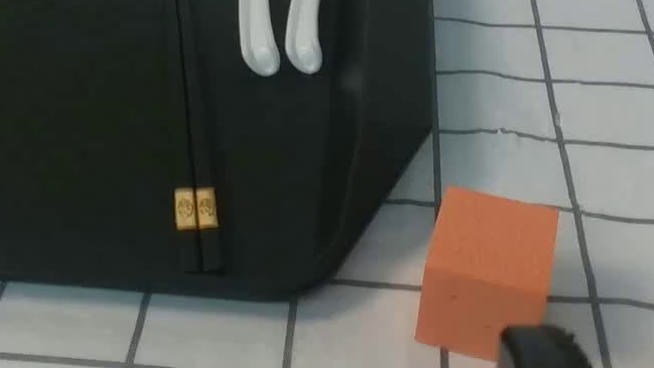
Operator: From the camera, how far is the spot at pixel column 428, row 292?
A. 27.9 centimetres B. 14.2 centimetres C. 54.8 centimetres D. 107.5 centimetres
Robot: A
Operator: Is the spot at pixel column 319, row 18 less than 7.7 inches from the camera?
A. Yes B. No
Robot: B
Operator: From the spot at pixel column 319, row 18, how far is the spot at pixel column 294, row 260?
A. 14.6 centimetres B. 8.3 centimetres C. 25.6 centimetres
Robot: A
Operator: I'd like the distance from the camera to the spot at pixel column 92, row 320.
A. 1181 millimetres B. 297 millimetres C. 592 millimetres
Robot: B
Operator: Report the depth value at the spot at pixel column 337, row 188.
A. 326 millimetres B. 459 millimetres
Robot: A
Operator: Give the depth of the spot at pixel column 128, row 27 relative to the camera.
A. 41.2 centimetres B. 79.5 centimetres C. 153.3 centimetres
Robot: A
